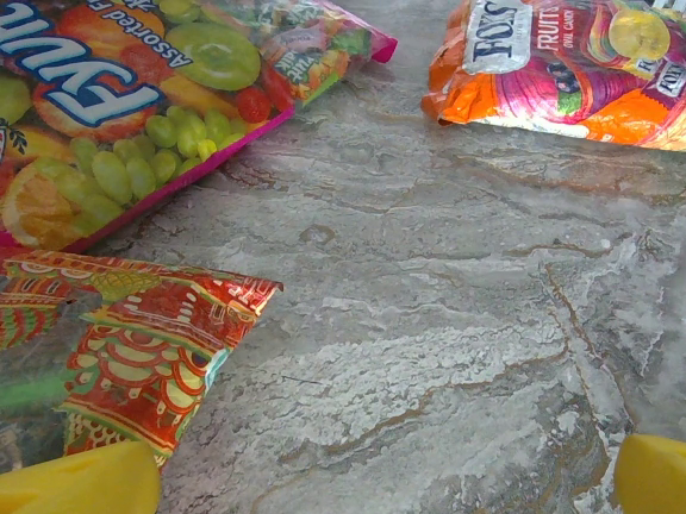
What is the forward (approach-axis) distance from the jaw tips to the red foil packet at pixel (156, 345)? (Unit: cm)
3.3cm
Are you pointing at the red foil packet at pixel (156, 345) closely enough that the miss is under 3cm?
No
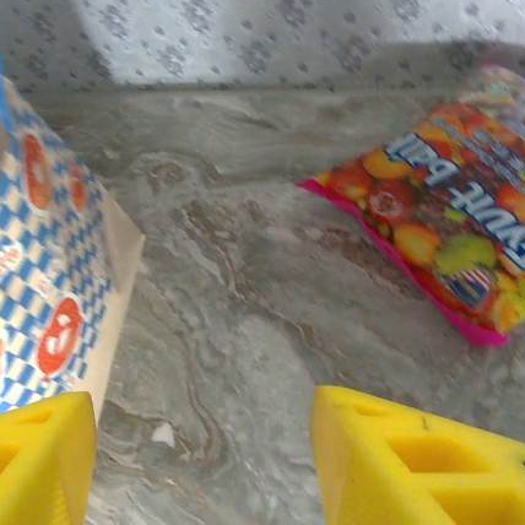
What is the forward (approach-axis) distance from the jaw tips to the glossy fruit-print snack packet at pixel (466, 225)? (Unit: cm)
27.6cm
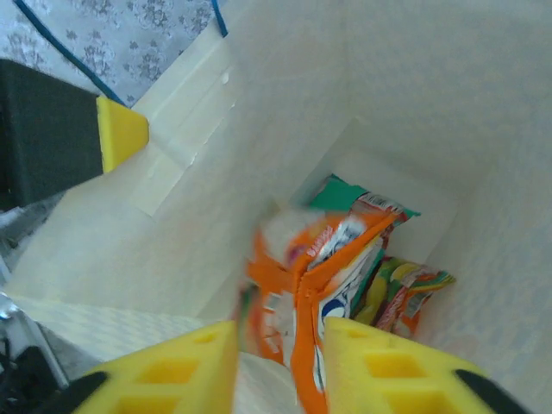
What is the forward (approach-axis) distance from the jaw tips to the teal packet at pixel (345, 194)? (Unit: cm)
28.0cm
